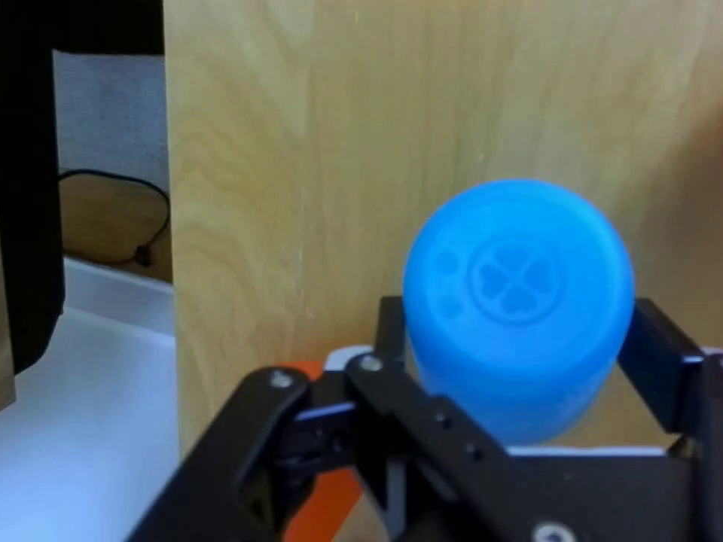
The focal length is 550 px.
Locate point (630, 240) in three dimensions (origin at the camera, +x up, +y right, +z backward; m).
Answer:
(0.012, 0.104, -0.205)

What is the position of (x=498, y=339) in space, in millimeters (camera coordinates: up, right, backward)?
(-16, 31, -124)

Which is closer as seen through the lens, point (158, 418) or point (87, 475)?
point (87, 475)

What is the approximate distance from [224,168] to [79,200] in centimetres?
121.1

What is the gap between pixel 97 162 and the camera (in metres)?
1.25

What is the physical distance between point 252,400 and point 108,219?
132.2 centimetres

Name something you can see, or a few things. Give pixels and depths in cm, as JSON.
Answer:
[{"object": "blue cup", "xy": [520, 286], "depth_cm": 12.5}]

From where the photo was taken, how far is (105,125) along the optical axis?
1205 millimetres

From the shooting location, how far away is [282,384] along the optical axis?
0.372ft

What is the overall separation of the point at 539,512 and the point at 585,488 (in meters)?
0.02

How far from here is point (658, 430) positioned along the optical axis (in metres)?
0.23

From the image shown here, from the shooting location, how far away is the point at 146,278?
133.6cm

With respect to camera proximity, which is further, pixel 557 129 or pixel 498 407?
pixel 557 129

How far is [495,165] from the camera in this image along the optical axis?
8.36 inches

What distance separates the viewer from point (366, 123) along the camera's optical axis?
0.734 feet

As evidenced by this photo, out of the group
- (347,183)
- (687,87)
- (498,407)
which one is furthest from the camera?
(347,183)

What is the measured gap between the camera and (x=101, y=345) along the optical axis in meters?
1.10

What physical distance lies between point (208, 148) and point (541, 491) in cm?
21.7
